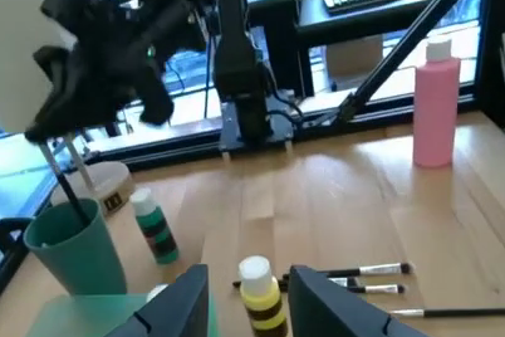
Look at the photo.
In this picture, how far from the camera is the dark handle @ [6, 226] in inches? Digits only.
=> 25.6
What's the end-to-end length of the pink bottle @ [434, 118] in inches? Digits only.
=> 6.5
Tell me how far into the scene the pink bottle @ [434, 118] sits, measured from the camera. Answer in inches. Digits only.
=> 19.9
